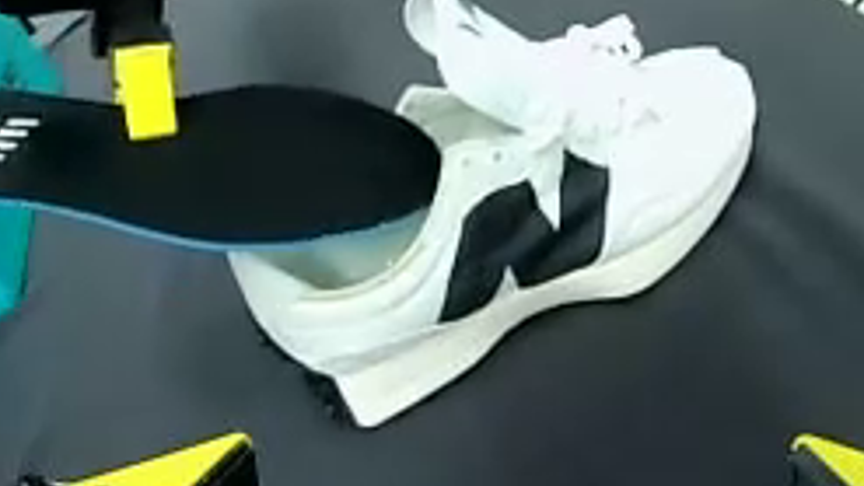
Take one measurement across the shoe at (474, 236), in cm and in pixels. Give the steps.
Actual size ≈ 25.2 cm
Edge pixels: (354, 416), (622, 19)
Size in the image = √((622 − 354)² + (416 − 19)²) = 479 px
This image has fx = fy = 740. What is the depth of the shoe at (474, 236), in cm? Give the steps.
Distance from the camera = focal length × actual size / size in the image = 740 × 25.2 / 479 = 38.9 cm
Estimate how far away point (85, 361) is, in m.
0.452
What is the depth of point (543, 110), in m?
0.339
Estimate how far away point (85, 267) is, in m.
0.527
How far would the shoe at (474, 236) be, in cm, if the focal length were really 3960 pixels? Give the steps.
Distance from the camera = focal length × actual size / size in the image = 3960 × 25.2 / 479 = 208.3 cm
